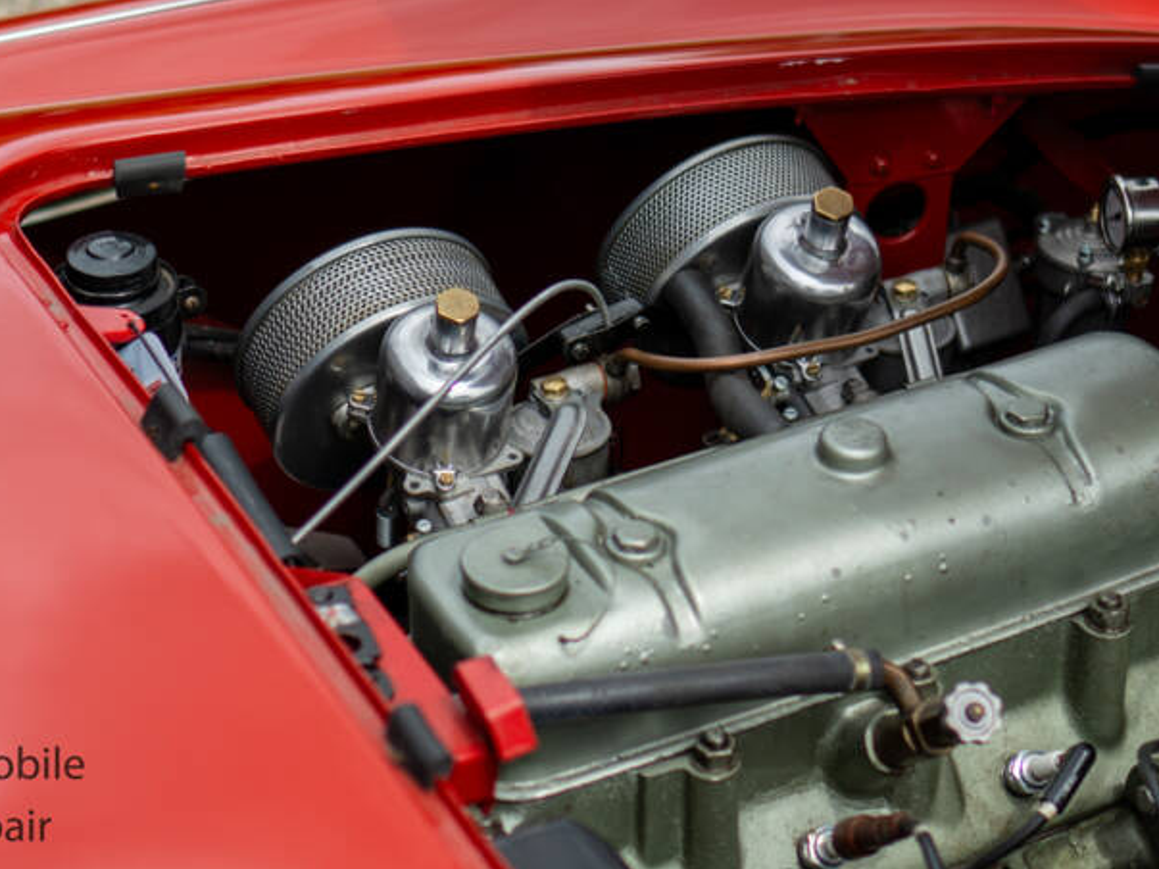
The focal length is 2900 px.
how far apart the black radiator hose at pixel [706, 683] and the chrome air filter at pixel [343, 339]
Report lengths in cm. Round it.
37 cm
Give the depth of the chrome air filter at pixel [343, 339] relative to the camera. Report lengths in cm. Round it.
159 cm
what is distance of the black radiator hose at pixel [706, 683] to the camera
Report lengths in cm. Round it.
133 cm
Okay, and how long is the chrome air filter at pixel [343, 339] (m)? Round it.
0.15 m
